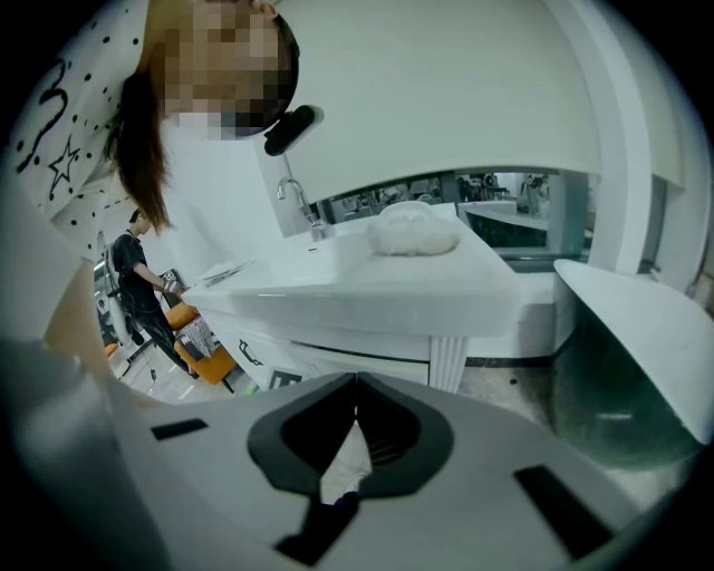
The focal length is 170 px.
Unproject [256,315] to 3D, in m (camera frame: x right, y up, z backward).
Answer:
(-0.176, -0.047, -0.260)

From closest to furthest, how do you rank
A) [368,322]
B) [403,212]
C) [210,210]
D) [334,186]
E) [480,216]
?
[368,322], [403,212], [334,186], [210,210], [480,216]

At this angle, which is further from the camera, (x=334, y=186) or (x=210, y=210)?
(x=210, y=210)

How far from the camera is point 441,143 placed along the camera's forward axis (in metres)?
0.502

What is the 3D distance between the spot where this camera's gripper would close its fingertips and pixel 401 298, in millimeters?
71

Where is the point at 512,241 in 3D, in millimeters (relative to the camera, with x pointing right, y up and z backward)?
(1172, 352, -992)

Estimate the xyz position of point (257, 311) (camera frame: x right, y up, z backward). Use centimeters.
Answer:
(-16.9, -4.0, -25.3)

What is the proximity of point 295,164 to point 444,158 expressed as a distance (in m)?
0.735

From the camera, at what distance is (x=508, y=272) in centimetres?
12.5

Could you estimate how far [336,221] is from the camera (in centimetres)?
121.0

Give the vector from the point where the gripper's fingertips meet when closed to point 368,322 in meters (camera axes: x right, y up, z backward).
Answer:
(0.017, 0.017, -0.062)

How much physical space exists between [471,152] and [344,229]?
603 mm

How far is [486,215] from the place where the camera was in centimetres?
110.2

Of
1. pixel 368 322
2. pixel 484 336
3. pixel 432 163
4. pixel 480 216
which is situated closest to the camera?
pixel 484 336

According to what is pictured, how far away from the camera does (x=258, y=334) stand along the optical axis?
15.84 inches

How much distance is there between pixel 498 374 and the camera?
28.31 inches

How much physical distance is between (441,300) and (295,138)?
0.206 metres

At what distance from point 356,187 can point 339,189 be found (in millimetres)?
88

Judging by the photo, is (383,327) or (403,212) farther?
(403,212)

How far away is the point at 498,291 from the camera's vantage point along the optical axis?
10.8cm

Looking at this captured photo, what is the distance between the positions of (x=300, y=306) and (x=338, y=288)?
58 millimetres

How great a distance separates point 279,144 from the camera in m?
0.135

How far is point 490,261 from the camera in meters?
0.158

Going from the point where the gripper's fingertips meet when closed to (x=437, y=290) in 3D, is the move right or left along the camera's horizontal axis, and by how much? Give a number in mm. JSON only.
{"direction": "right", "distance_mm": 72}

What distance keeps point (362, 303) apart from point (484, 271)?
0.128m

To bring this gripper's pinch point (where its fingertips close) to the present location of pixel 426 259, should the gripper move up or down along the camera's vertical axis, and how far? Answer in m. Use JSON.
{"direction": "up", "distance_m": 0.097}
